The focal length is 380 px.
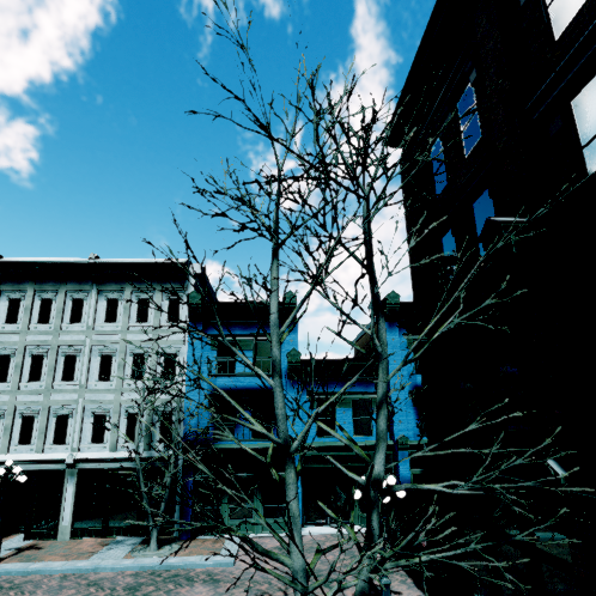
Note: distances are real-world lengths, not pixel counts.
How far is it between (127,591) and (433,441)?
35.0 feet

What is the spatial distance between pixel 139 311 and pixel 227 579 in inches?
524

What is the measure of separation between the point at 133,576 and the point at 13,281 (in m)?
15.9

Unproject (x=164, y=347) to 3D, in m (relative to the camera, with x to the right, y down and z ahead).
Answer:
(-6.91, 2.65, 19.64)

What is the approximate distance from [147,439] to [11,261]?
11721 mm

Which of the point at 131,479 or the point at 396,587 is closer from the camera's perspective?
the point at 396,587

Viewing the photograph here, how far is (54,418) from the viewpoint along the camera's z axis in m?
18.3

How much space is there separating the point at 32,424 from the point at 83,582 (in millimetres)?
8845

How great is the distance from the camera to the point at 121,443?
18176 mm

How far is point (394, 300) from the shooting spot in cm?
1996

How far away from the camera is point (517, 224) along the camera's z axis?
6799 millimetres

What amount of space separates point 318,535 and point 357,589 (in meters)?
14.0

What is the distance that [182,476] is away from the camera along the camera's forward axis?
664 inches

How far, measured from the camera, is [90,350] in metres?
19.4

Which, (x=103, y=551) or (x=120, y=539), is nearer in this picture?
(x=103, y=551)

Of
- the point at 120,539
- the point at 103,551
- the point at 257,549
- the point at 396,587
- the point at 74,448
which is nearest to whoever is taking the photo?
the point at 257,549

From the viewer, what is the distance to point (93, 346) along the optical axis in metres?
19.6

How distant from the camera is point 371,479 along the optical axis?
214 inches

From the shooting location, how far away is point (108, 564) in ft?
44.4

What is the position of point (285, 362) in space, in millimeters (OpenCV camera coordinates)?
(-644, 3327, 19231)

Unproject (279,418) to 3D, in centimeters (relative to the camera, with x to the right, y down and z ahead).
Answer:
(-28, 181, 560)

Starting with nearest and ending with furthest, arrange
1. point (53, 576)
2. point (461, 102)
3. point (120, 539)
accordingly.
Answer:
point (461, 102)
point (53, 576)
point (120, 539)

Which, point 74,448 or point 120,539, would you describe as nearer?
point 120,539
